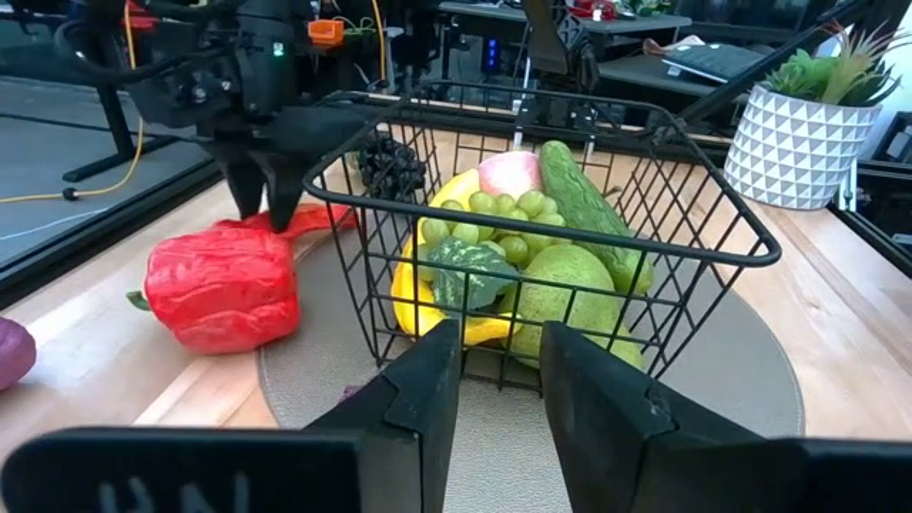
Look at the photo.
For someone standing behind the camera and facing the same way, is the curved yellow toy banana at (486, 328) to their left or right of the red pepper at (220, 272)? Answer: right
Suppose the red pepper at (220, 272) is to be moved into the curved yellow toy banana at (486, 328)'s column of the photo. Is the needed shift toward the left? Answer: no
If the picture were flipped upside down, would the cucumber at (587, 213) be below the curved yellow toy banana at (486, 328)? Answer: yes
